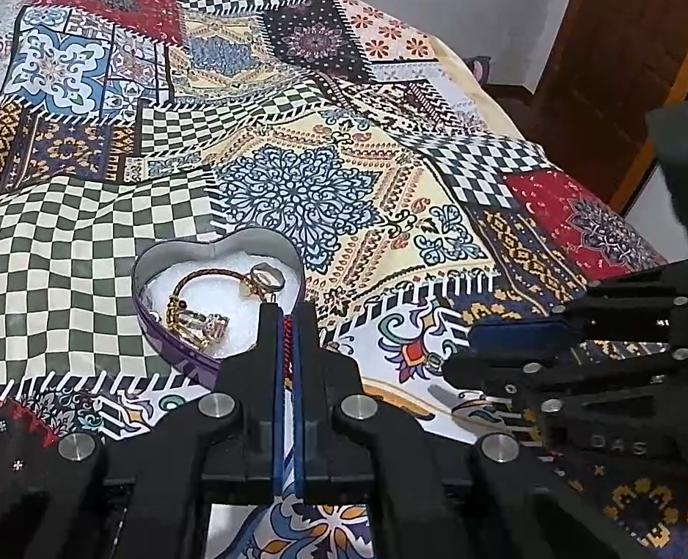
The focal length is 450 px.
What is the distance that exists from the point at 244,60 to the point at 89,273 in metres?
0.49

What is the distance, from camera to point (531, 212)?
382 millimetres

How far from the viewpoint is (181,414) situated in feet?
0.26

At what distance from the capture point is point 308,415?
8.4cm

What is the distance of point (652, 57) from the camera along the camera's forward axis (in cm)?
139.0

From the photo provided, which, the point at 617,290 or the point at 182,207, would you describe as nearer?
the point at 617,290

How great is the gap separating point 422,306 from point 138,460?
20.7 cm

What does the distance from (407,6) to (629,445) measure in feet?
5.89

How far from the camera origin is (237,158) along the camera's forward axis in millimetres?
356

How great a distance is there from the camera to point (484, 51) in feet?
6.14

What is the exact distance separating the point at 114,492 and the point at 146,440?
12mm

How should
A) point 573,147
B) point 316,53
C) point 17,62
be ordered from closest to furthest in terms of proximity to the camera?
1. point 17,62
2. point 316,53
3. point 573,147

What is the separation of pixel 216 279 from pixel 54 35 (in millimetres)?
417

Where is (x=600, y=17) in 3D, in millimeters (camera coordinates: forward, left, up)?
(1570, -1233, 1115)

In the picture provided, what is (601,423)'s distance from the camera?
0.12 metres

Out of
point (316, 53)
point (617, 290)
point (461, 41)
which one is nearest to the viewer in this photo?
point (617, 290)

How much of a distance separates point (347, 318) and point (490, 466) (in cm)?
19.7

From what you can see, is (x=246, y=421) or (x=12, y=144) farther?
(x=12, y=144)

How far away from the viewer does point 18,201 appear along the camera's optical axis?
0.27m

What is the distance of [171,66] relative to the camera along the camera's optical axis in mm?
519

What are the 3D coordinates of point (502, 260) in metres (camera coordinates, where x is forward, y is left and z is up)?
(0.311, -0.114, 0.011)

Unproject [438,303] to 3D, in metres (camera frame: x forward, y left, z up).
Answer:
(0.261, -0.056, -0.015)

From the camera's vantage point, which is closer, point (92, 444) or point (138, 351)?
point (92, 444)
